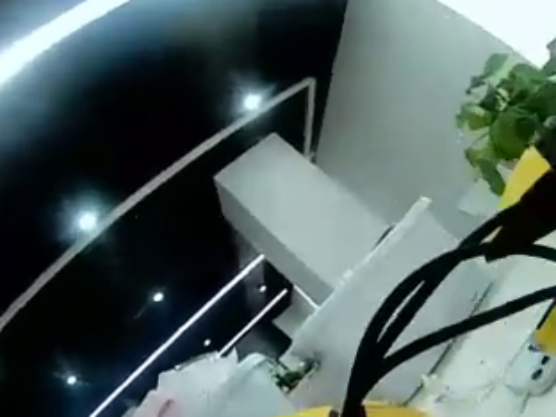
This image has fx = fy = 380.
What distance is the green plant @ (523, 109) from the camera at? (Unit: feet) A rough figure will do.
2 feet
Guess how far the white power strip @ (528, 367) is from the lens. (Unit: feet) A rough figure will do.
1 foot
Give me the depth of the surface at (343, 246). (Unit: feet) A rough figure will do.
10 feet
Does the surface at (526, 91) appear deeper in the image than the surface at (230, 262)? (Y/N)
N
